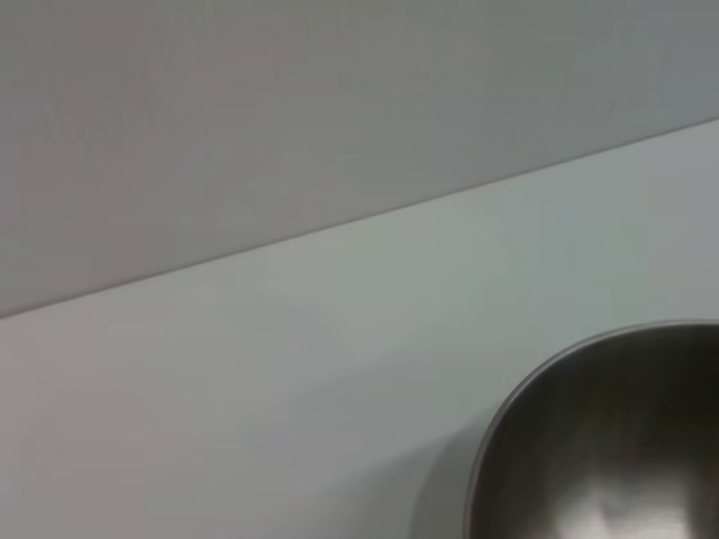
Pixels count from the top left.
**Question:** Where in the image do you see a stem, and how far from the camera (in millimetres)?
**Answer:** This image doesn't seem to have a stem in it.

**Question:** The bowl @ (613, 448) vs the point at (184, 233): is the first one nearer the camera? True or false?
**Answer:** True

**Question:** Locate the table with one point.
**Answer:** (260, 383)

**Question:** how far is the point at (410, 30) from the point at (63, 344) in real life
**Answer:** About 273mm

